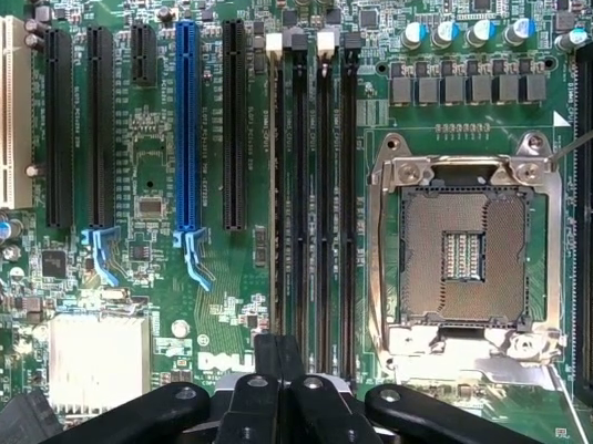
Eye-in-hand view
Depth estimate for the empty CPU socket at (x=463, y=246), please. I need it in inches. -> 7.2 in
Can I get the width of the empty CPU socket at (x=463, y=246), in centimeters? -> 4.9 cm
